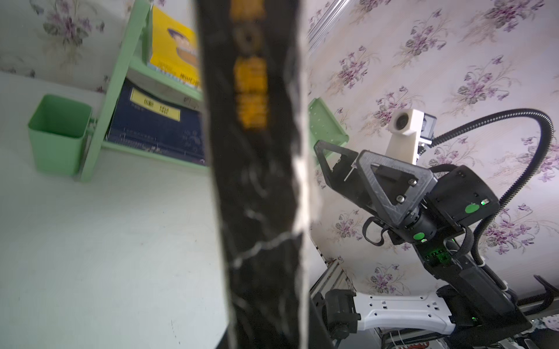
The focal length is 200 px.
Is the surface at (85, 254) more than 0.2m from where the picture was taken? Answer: yes
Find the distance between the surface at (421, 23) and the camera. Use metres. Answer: 0.637
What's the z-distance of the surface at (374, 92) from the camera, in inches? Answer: 28.4
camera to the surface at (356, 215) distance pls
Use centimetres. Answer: 77.4
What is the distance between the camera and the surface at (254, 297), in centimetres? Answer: 6.1
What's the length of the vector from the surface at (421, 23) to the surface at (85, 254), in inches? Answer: 40.5
